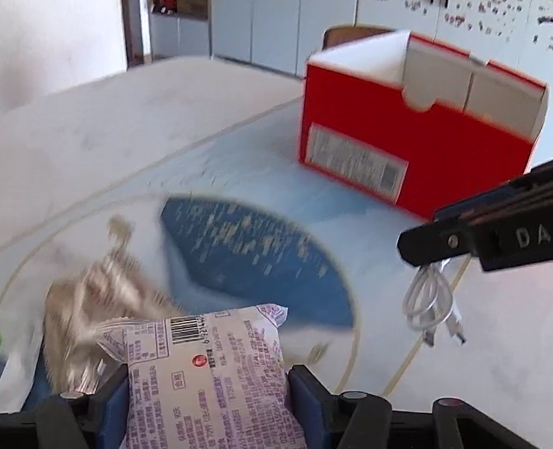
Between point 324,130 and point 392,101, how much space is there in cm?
7.5

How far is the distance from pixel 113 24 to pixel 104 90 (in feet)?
2.793

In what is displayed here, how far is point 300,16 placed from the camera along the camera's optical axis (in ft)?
7.097

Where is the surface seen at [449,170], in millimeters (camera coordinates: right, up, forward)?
(142, 46, 338)

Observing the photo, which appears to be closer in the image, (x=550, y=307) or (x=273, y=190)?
(x=550, y=307)

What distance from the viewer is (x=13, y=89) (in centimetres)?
105.3

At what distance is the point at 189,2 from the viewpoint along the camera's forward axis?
2567mm

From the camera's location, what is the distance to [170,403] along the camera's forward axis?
120 millimetres

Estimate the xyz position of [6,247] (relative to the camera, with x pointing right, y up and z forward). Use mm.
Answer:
(-214, -14, 304)

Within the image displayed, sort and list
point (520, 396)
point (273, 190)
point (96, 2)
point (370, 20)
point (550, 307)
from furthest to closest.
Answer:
point (370, 20) → point (96, 2) → point (273, 190) → point (550, 307) → point (520, 396)

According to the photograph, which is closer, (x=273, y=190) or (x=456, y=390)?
(x=456, y=390)

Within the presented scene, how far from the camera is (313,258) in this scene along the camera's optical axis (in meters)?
0.322

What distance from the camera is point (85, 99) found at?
54.8 centimetres

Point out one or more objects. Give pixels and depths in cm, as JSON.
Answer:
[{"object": "white snack packet", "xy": [212, 418], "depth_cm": 11.9}, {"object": "red box", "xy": [393, 149], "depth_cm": 36.2}]

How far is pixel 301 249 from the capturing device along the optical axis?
32.9 centimetres

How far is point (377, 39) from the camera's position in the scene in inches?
18.84

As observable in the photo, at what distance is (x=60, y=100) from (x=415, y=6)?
1762 millimetres

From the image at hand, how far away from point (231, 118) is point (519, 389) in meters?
0.411
